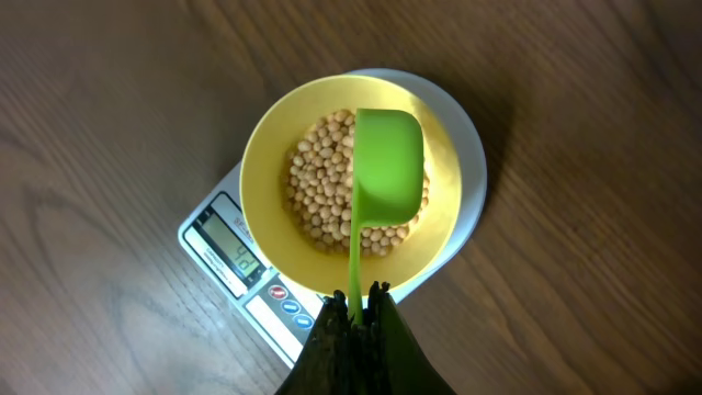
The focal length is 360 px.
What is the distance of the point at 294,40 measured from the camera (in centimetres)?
27.0

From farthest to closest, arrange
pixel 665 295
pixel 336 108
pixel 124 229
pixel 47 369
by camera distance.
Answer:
pixel 47 369
pixel 124 229
pixel 665 295
pixel 336 108

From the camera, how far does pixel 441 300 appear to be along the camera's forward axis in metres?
0.270

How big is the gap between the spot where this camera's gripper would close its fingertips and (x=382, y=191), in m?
0.044

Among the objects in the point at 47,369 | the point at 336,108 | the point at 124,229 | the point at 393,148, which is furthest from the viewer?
the point at 47,369

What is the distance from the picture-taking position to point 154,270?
30.0 centimetres

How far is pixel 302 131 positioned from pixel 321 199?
0.146 feet

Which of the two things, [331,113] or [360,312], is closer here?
[360,312]

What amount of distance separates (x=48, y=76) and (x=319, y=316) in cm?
35.2

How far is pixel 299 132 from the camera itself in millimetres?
223

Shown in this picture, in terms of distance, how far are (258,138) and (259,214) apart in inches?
1.70

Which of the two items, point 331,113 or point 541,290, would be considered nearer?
point 331,113

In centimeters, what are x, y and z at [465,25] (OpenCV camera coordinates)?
(8.4, -12.1, 25.3)

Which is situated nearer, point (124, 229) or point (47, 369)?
point (124, 229)

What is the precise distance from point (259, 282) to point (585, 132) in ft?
0.849

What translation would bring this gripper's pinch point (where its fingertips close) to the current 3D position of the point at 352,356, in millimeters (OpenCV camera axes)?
(1, -4, -26)

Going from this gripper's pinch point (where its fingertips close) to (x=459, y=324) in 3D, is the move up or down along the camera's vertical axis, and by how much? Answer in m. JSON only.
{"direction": "down", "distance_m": 0.063}

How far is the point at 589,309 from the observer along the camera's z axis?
0.256m

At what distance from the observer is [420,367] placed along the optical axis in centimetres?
6.1

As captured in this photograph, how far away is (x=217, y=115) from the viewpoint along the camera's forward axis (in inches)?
11.12

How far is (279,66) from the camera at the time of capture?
27.3 centimetres

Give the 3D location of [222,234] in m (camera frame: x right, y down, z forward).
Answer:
(-0.095, 0.029, 0.269)

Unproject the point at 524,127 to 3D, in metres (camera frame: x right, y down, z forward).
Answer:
(0.126, -0.048, 0.253)

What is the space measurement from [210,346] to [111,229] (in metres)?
0.130

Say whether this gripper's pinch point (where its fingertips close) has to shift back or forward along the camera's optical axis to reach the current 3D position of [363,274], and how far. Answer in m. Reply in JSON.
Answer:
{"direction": "forward", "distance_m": 0.119}

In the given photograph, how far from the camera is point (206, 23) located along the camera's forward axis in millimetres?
278

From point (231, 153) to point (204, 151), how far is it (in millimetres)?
23
